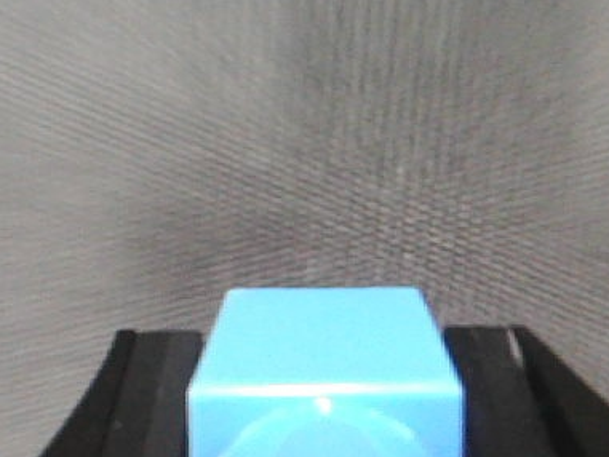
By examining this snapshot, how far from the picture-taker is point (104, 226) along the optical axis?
0.172 m

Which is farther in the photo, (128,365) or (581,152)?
(581,152)

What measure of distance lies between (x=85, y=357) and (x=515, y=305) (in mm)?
93

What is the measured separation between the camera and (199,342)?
0.347ft

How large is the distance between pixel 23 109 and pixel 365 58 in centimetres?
7.4

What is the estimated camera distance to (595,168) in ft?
0.543

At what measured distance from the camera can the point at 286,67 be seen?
0.544 ft

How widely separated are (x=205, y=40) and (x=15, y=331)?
0.075 metres

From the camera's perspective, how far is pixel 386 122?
0.545 feet

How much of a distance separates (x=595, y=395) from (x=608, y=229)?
0.266 ft

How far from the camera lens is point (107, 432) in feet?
0.302

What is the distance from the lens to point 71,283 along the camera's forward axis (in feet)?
0.569

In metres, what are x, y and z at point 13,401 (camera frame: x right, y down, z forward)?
(-0.063, 0.037, 0.177)

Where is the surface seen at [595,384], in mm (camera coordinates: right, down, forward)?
(62, 33, 170)

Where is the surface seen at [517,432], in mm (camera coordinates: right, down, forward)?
(24, 23, 90)

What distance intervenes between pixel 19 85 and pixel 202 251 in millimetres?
53

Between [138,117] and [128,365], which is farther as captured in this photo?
[138,117]

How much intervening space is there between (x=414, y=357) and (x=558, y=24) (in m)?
0.099

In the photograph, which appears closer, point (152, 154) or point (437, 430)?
point (437, 430)

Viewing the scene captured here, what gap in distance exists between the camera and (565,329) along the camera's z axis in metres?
0.170

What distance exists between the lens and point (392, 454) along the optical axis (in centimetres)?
8.7
